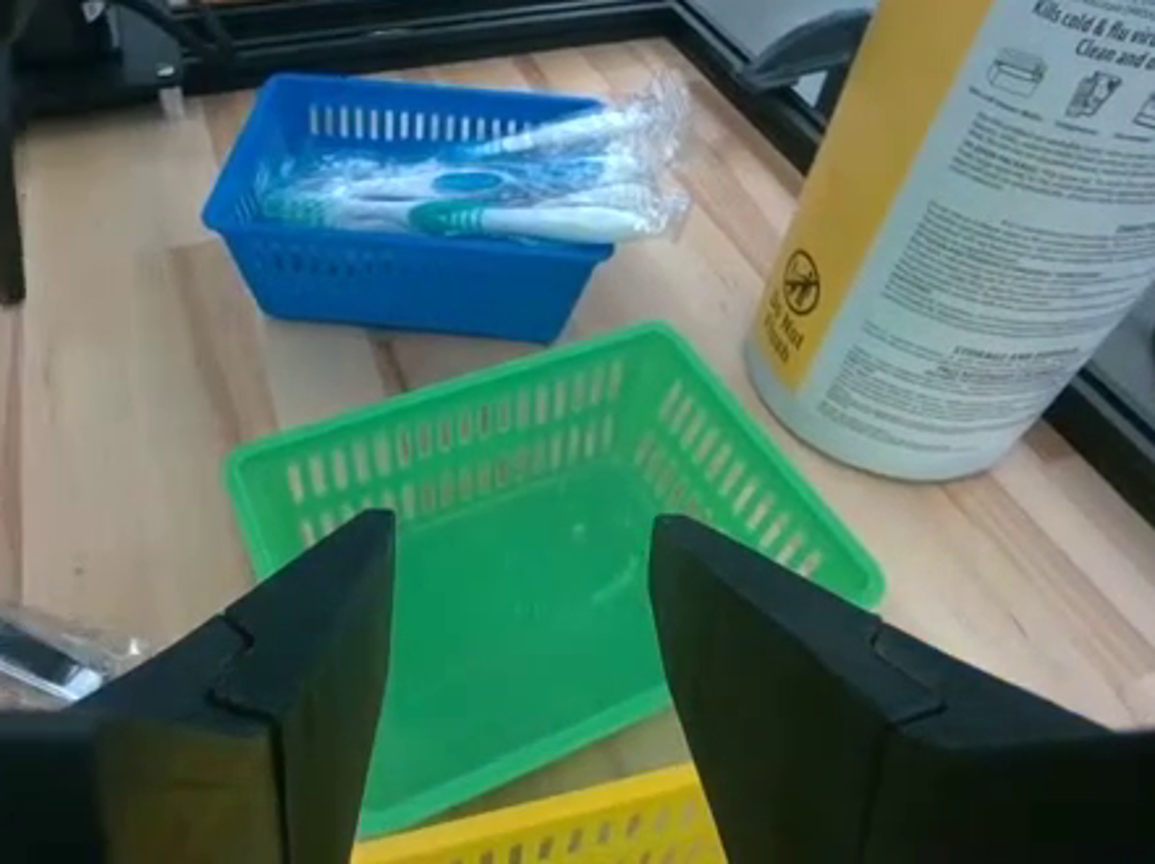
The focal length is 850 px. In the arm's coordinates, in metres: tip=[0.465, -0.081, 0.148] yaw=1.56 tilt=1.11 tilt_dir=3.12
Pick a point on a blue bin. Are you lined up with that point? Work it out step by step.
Blue bin: pixel (417, 242)
Where the gripper would land if lowered vertically: (496, 797)
Error right in the picture ≈ -0.025 m
Error up in the picture ≈ 0.194 m
Picture right, in the arm's axes = (cos(yaw), sin(yaw)) = (cos(1.56), sin(1.56)) = (0.011, 1.000)
Picture up, in the arm's axes = (-sin(yaw), cos(yaw)) = (-1.000, 0.011)
Move = error right × picture right + error up × picture up = -0.025 × (0.011, 1.000) + 0.194 × (-1.000, 0.011) = (-0.194, -0.023) m
Target = tip + move = (0.465, -0.081) + (-0.194, -0.023) = (0.271, -0.104) m
Length of the move = √((-0.194)² + (-0.023)²) = 0.195 m
Lined up (within 0.02 m)? 0.195 ≥ 0.02, so no
